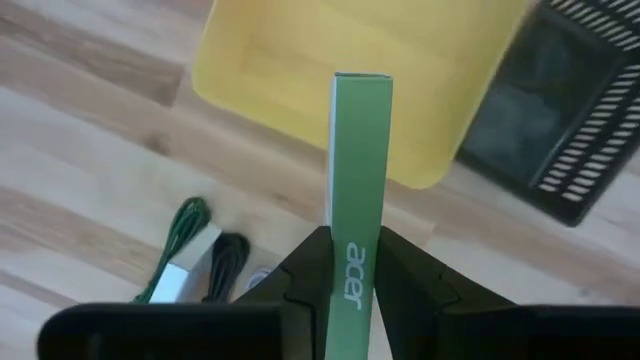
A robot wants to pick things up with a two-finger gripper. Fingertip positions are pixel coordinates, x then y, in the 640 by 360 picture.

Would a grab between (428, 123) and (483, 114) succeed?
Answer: Yes

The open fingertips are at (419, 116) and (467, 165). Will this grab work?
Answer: Yes

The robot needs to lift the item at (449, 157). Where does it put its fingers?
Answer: [[434, 114], [464, 143]]

